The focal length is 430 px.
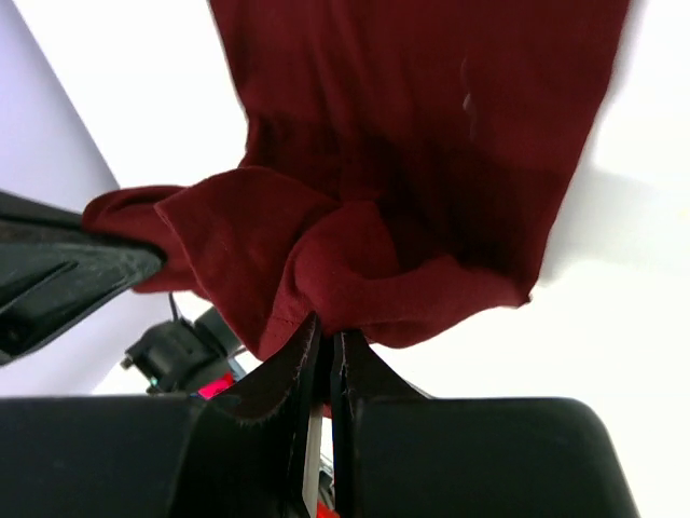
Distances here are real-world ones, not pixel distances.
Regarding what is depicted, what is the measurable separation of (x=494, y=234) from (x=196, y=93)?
25.9 centimetres

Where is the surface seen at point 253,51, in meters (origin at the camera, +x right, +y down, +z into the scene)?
(-0.050, -0.113, 0.228)

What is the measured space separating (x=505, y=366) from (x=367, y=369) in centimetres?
22.4

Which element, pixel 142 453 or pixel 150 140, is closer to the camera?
pixel 142 453

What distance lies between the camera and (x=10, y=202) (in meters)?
0.17

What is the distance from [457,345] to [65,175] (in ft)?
1.90

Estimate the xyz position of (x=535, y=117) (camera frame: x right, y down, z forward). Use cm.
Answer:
(6.9, -5.3, 15.6)

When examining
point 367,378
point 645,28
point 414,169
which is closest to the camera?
point 367,378

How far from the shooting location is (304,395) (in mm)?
76

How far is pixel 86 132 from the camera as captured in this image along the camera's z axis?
58.4cm

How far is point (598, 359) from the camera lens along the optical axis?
8.87 inches

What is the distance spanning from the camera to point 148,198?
0.623 feet

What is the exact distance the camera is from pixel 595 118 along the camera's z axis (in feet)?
0.51

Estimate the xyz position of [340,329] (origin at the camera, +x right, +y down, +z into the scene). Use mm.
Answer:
(-2, 19, 120)

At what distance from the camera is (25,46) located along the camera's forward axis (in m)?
0.49

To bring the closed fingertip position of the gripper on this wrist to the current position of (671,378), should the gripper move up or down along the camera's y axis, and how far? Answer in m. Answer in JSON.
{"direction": "down", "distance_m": 0.036}

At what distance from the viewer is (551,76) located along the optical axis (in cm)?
14.5

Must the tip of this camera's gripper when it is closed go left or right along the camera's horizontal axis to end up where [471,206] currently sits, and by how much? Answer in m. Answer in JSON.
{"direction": "right", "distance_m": 0.062}

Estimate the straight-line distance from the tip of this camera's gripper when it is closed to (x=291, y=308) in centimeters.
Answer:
1.5

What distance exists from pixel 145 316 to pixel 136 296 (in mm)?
54

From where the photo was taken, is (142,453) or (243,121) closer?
(142,453)

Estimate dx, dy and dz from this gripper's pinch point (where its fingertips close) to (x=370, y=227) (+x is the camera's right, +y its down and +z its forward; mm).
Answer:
(14, -33, 15)

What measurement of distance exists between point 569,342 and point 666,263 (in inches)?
2.95

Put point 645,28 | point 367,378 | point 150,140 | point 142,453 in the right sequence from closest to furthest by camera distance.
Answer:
point 142,453 < point 367,378 < point 645,28 < point 150,140

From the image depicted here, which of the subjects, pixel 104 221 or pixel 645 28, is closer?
pixel 645 28

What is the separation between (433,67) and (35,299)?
0.20 metres

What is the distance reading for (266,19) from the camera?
0.21 metres
